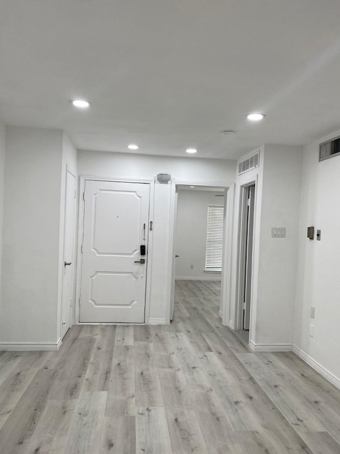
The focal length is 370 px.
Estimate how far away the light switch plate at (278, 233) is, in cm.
434.8
